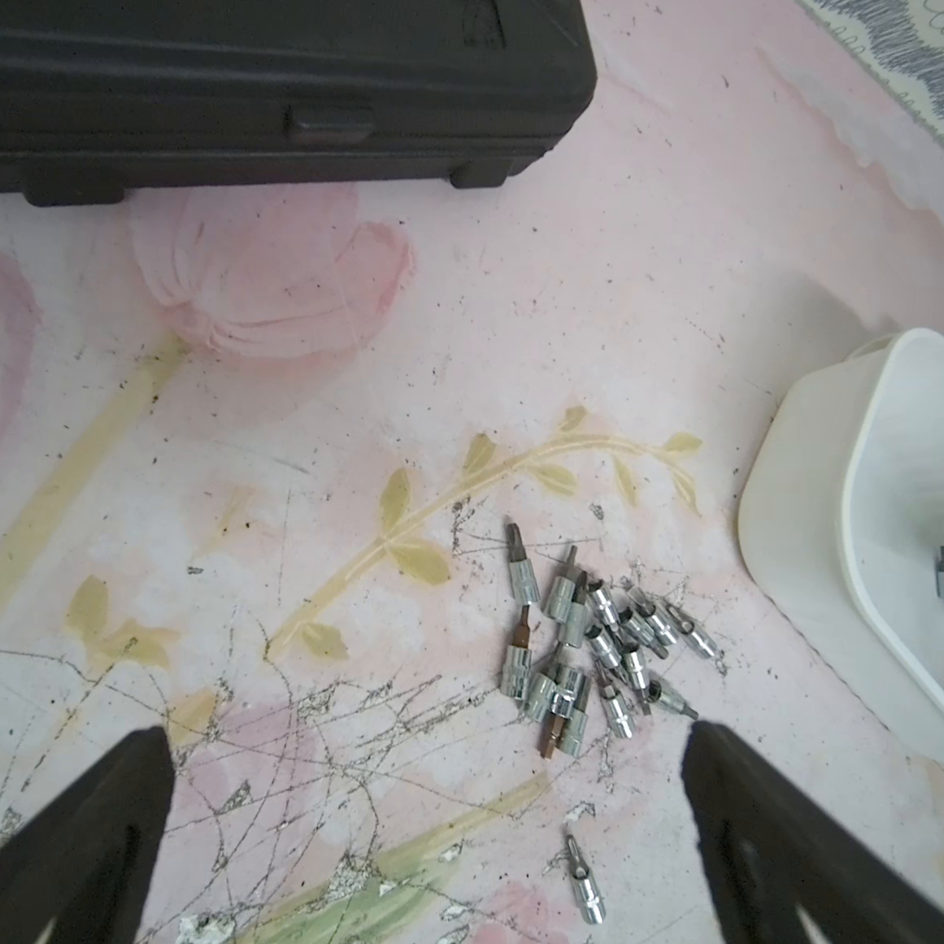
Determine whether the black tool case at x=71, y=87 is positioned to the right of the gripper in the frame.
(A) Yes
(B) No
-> B
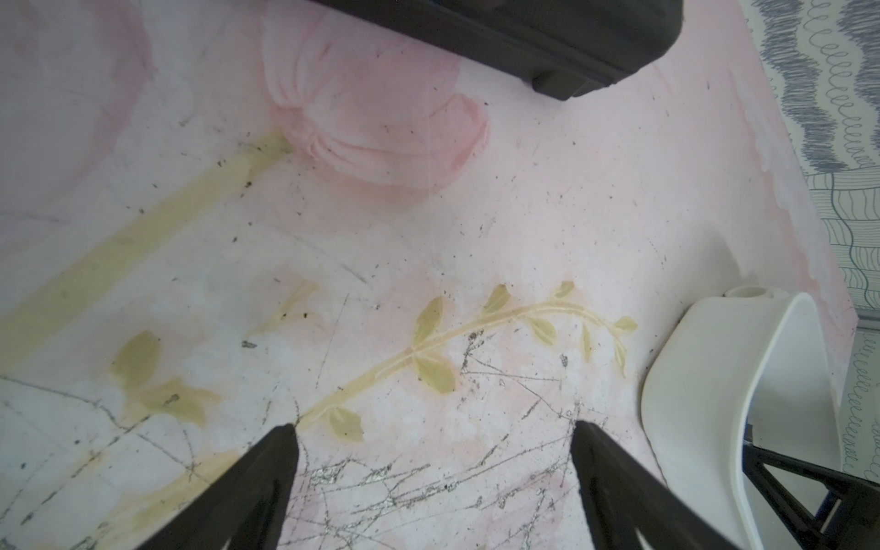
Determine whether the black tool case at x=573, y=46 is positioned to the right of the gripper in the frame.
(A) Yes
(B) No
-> A
